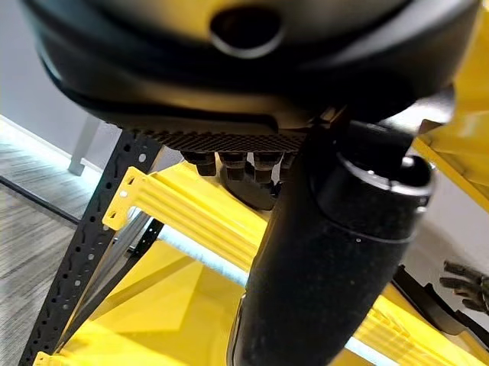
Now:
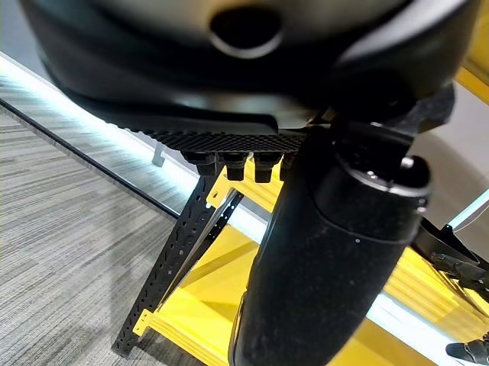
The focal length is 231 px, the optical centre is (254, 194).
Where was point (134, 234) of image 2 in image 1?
[39, 257]
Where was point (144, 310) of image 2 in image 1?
[40, 352]
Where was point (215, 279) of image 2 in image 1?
[136, 304]
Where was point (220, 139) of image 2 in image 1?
on the gripper
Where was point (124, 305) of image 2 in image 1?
[21, 344]
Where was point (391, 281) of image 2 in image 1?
hidden
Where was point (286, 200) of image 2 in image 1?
on the gripper
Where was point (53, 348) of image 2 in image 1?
out of view
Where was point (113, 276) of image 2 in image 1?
[8, 310]
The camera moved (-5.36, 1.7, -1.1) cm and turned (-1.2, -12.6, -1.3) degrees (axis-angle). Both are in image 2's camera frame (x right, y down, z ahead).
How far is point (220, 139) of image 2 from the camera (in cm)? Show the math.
In image 1: it moves with the camera, so can't triangulate
Depth by eye ~ 8.2 cm
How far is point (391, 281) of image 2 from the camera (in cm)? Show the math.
In image 1: hidden, so can't triangulate
Depth by eye ~ 32.9 cm
